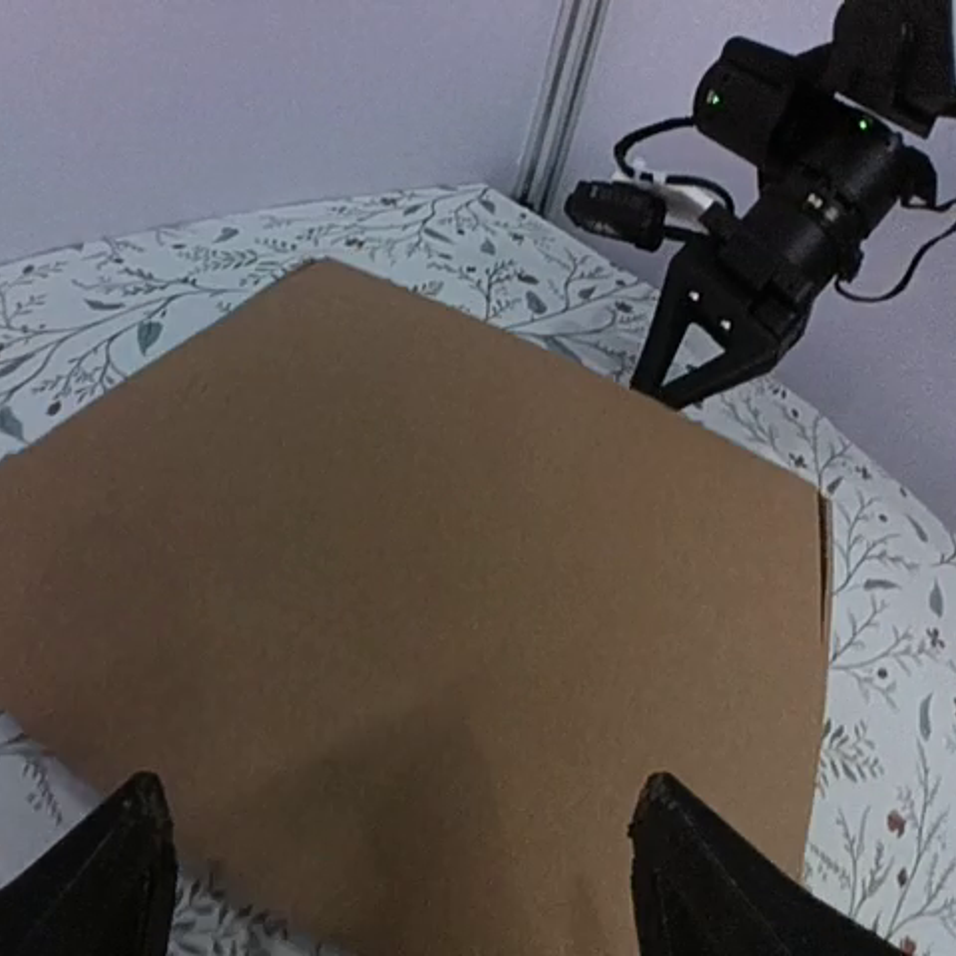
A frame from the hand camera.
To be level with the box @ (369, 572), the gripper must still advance 16.6 cm.
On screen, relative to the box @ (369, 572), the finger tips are lower.
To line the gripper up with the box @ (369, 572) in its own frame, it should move 1.4 cm left and 6.5 cm down.
